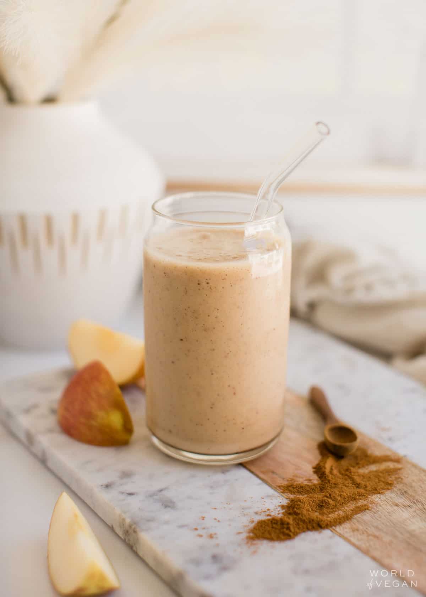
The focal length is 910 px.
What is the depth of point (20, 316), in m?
0.597
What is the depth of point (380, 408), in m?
0.521
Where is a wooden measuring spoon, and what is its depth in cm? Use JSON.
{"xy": [333, 425], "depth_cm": 48.6}
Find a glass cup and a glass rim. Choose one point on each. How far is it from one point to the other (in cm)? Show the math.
Glass cup: pixel (215, 326), depth ~ 44.0 cm
Glass rim: pixel (218, 195), depth ~ 48.6 cm
Gap in the image plane ~ 6.8 cm
Depth gap = 48.6 - 44.0 = 4.6 cm
Straight-line distance = sqrt(gap in the image plane**2 + depth gap**2) = sqrt(6.8**2 + 4.6**2) = 8.2 cm
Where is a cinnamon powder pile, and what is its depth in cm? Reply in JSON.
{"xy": [330, 494], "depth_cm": 43.9}
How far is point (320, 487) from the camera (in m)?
0.446
